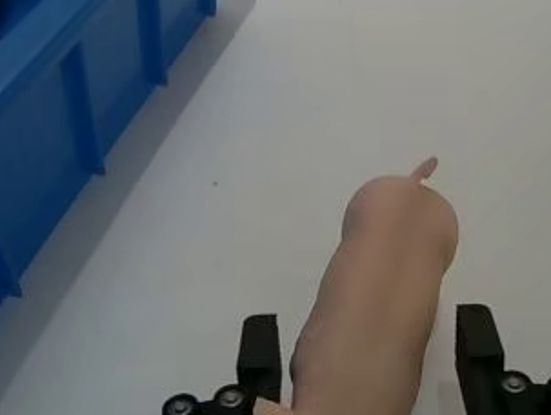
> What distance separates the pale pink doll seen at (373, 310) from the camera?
Approximately 15.7 cm.
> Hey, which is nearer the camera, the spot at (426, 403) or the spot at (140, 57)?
The spot at (426, 403).
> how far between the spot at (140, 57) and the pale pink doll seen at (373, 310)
Approximately 12.9 cm.
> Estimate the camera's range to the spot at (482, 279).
Approximately 22.1 cm.
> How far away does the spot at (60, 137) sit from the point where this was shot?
Approximately 20.4 cm.
